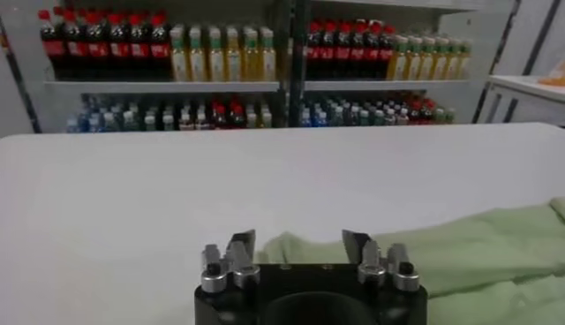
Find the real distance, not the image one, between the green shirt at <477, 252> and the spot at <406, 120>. Roughly 1252 millimetres.
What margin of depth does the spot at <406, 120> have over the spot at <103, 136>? Roughly 940 millimetres.
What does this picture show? A black gripper is held over a white table with pale green fabric on it, and shelves of bottled drinks stand behind.
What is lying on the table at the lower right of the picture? A pale green piece of fabric
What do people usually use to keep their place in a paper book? A bookmark
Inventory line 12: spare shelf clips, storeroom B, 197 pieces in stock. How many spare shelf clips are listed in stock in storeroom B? There are 197 pieces listed in stock.
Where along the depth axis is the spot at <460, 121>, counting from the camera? Roughly 1567 millimetres.
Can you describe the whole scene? A large white table fills most of the view, with a soft, pale green cloth on its right side and a black gripper with metal parts at the bottom edge. Behind the table are shelves lined with bottles, including dark ones with red caps and yellowish ones with white caps. Part of another white surface with something orange on it can be seen at the far right.
